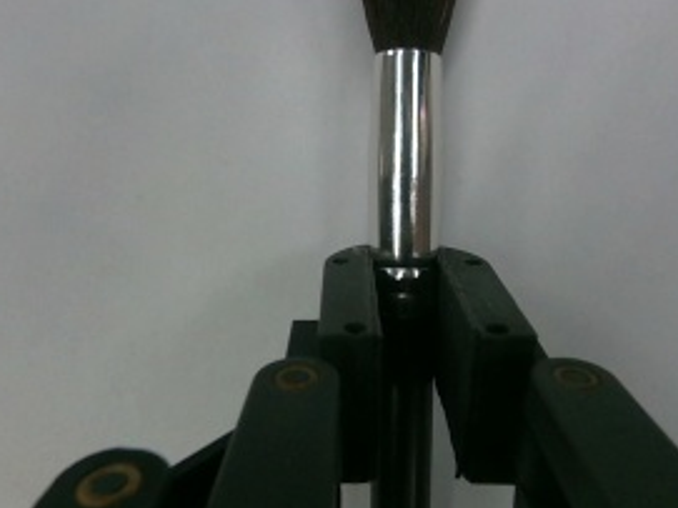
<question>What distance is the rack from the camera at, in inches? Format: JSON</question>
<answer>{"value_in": null}</answer>
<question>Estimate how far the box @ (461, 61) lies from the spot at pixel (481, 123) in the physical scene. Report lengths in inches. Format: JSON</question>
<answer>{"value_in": null}</answer>
<question>Less than 3 inches from the camera: is that where the spot at pixel (96, 26) is? Format: JSON</question>
<answer>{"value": false}</answer>
<question>What distance separates the spot at pixel (594, 351) from the camera, in inches? Format: JSON</question>
<answer>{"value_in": 4.4}</answer>
